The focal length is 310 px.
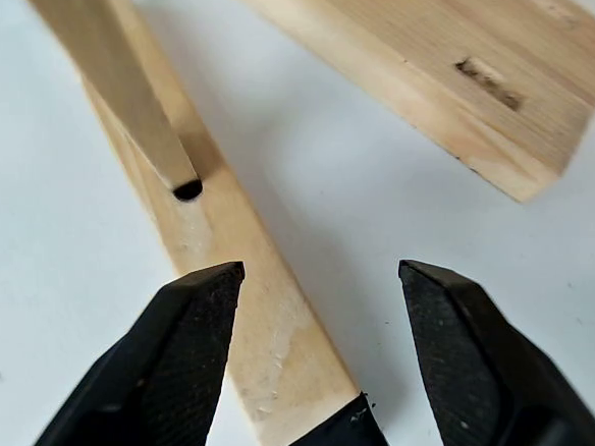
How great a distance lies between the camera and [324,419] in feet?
0.326

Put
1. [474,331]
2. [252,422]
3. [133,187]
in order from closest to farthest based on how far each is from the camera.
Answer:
[474,331]
[252,422]
[133,187]

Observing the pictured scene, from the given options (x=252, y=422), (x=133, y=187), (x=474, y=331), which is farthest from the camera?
(x=133, y=187)

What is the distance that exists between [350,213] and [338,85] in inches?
3.32

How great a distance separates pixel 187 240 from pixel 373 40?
0.458 feet

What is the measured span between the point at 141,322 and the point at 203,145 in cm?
9.5

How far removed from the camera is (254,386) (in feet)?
0.330

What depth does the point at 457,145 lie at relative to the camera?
0.569 feet

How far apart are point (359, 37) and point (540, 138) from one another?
10.7 centimetres

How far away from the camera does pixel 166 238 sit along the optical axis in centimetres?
12.4

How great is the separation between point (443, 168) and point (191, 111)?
0.135m

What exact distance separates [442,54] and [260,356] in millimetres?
175

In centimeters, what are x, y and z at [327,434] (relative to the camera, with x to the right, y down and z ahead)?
(1.0, 7.1, 9.8)

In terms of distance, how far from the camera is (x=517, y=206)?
0.553 feet

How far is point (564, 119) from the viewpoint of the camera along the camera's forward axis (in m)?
0.160

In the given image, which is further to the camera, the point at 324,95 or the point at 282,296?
the point at 324,95

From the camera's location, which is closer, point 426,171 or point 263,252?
point 263,252

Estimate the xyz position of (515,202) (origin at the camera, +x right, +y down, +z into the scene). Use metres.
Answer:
(0.122, -0.012, 0.170)

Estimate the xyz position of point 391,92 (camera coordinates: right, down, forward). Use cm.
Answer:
(5.4, -7.4, 18.0)

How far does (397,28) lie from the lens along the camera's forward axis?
172 millimetres

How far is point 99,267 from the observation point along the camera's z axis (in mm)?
133

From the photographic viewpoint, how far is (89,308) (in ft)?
0.417

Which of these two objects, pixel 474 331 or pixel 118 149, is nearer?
pixel 474 331
